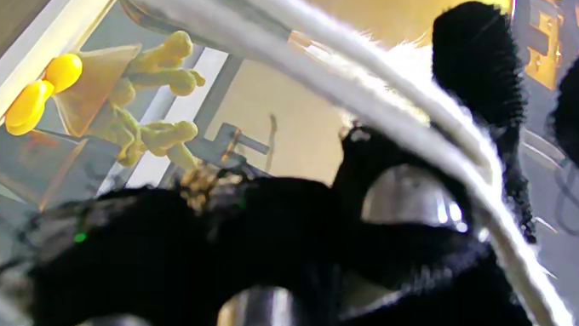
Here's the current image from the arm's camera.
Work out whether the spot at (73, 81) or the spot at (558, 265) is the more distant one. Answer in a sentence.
I'd go with the spot at (558, 265).
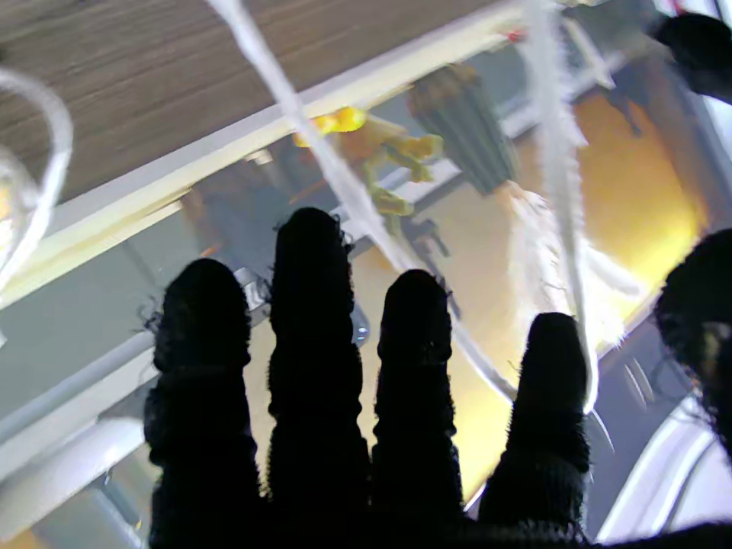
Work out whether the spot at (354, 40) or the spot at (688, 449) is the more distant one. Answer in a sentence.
I'd go with the spot at (688, 449).
